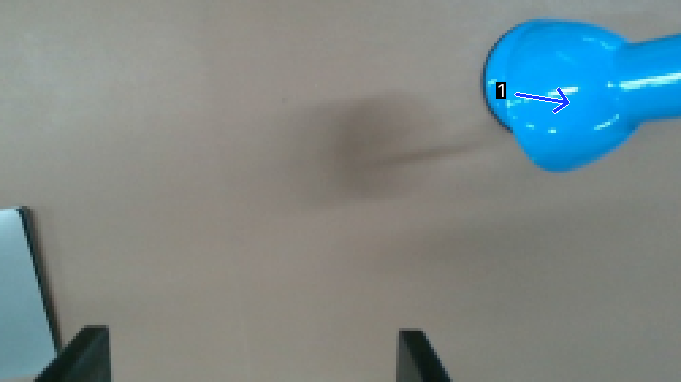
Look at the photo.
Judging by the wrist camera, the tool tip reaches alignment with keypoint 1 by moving up.
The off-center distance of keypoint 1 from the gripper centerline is 21 centimetres right.
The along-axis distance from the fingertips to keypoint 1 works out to 19 centimetres.
